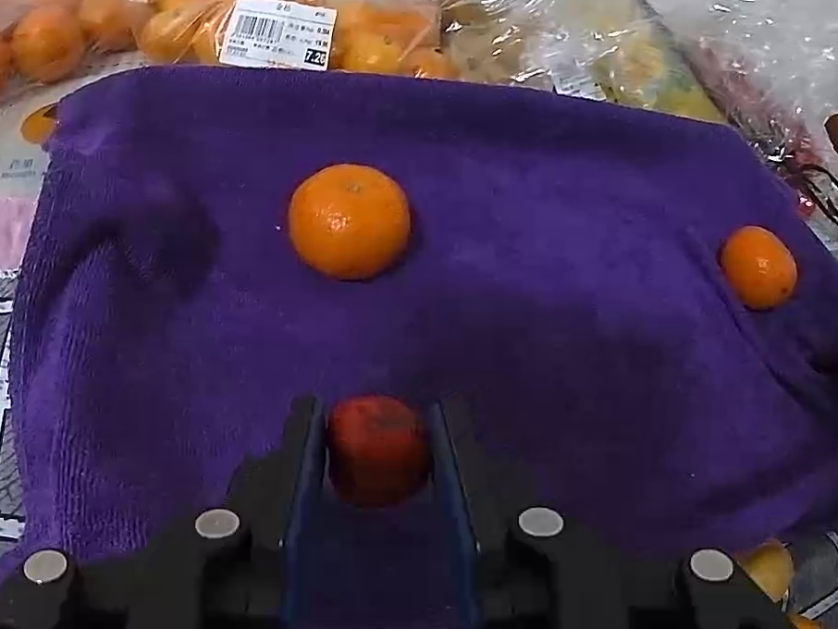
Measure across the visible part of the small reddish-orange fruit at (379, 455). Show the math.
Actual size ≈ 2.3 cm
Edges: (375, 395), (383, 506)
Size in the image = √((383 - 375)² + (506 - 395)²) = 111 px
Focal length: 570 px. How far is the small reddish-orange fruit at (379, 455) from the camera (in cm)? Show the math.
Distance = focal length · actual size / size in the image = 570 · 2.3 / 111 = 11.8 cm
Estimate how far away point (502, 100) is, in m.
0.245
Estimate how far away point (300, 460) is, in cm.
9.5
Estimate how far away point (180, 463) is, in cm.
12.9
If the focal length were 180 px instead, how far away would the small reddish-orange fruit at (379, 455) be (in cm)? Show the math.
Distance = focal length · actual size / size in the image = 180 · 2.3 / 111 = 3.7 cm
